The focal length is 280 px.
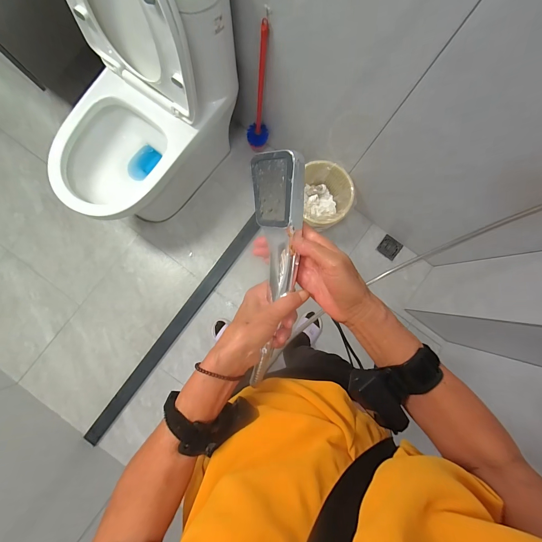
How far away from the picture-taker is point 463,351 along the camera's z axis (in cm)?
101.8

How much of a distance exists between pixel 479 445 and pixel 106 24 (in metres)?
1.15

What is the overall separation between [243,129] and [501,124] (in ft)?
3.15

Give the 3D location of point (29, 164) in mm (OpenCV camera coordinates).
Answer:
(-1126, -494, 1312)

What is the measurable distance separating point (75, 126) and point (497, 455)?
1.26 metres

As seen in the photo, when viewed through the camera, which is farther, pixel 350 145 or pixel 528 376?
pixel 350 145

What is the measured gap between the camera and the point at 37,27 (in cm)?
102.5

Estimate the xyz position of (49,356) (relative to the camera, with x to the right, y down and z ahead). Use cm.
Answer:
(-96.4, 37.2, 122.5)

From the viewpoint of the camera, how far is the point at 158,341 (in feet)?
3.98

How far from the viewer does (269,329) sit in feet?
1.01

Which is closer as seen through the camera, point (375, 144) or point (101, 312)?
point (375, 144)

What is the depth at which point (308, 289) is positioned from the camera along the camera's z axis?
33.8 cm

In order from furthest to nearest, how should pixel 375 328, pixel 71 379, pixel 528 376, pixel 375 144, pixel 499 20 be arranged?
1. pixel 71 379
2. pixel 375 144
3. pixel 528 376
4. pixel 499 20
5. pixel 375 328

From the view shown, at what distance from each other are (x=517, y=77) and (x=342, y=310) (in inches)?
26.00

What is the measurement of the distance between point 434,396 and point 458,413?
0.02 meters

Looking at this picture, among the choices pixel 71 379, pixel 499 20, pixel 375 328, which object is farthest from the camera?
pixel 71 379

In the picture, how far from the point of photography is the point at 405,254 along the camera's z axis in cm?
132.9

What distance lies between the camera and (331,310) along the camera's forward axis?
323 mm

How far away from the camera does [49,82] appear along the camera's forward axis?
117.9 cm

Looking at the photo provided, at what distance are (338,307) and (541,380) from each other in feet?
2.86

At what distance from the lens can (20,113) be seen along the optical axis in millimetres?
1325

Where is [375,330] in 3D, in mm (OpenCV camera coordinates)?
(110, 63, 299)

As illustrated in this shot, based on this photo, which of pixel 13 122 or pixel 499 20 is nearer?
pixel 499 20
